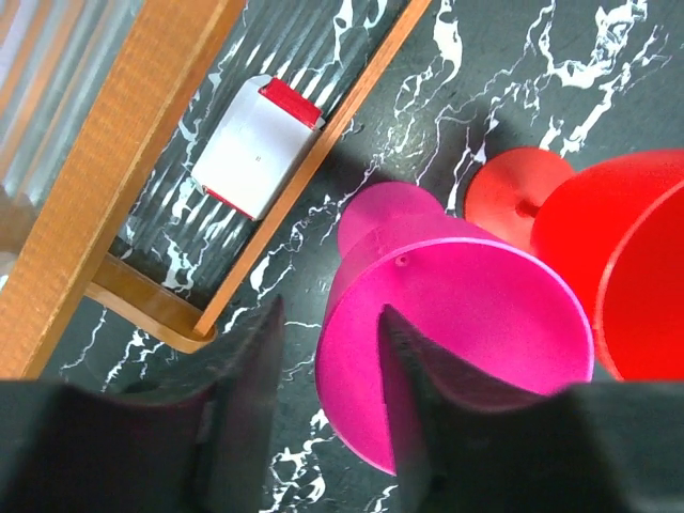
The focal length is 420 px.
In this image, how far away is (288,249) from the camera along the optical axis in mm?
286

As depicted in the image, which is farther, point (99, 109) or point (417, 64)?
point (417, 64)

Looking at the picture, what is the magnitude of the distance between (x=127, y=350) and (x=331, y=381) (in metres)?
0.237

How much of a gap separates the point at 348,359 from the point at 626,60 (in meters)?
0.243

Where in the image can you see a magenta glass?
(459, 311)

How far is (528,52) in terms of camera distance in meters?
0.244

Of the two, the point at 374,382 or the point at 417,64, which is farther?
the point at 417,64

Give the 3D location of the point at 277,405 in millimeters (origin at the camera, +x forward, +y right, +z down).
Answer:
(325, -44, 113)

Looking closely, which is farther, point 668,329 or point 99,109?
point 668,329

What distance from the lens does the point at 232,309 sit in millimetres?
301

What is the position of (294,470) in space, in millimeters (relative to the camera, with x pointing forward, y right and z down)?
(344, -33, 174)

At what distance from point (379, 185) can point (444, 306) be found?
102 mm

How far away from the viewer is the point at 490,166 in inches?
10.36

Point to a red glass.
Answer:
[632,257]

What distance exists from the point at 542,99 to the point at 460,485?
10.08 inches

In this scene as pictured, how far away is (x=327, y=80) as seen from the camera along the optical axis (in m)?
0.252

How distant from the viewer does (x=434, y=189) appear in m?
0.270

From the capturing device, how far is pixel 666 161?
0.121 metres

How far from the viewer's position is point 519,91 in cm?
25.1
